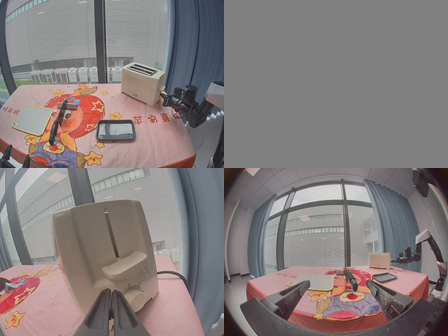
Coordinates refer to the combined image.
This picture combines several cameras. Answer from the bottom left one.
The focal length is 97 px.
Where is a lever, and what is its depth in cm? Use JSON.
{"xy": [124, 265], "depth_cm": 9.2}
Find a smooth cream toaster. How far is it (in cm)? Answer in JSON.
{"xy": [97, 243], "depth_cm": 9.5}
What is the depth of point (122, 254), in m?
0.111
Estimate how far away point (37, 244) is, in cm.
112.0
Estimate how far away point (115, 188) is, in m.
0.596
